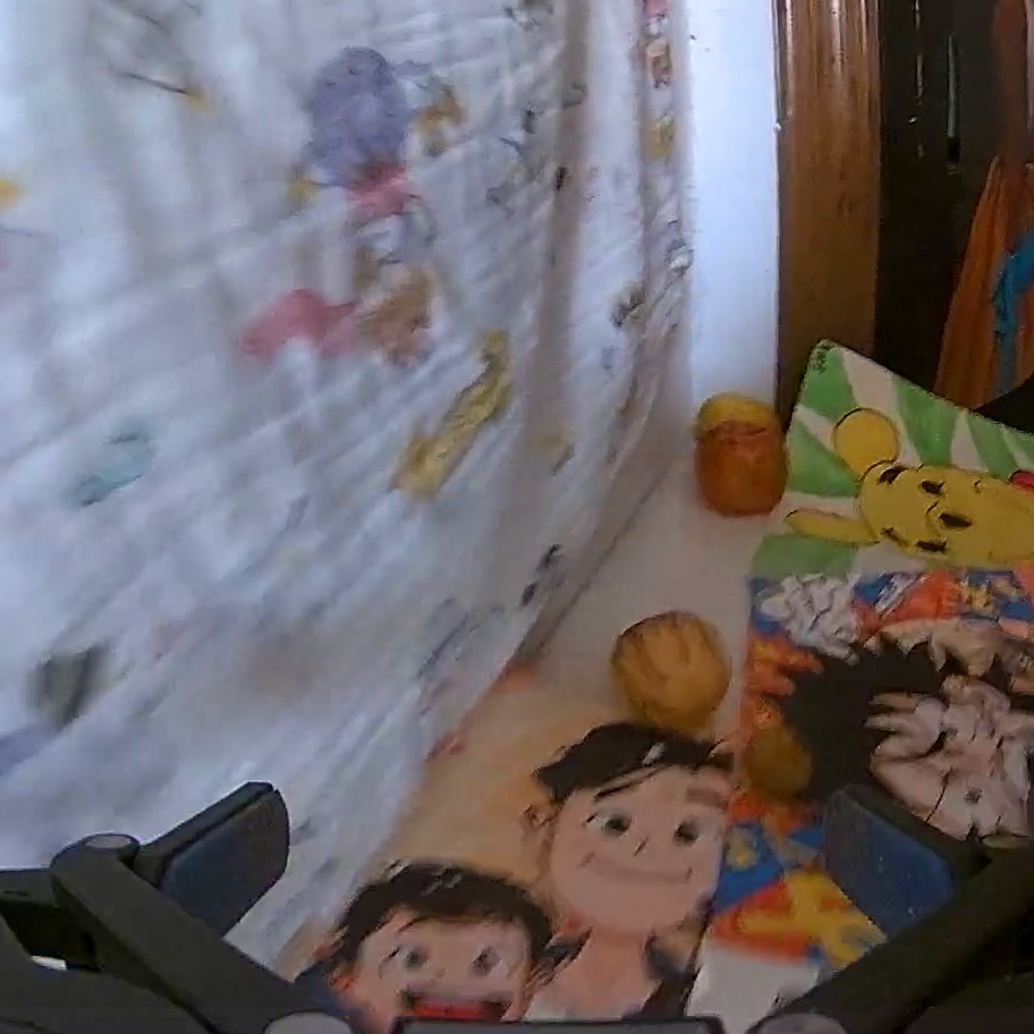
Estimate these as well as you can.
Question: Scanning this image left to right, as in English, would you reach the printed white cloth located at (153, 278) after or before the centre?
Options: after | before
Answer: before

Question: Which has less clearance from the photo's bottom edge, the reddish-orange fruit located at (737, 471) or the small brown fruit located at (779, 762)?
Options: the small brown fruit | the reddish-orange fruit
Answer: the small brown fruit

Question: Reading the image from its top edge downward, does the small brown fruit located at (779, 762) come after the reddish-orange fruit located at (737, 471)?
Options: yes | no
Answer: yes

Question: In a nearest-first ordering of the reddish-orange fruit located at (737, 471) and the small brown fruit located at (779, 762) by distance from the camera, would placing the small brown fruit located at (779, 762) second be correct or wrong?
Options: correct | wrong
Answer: wrong

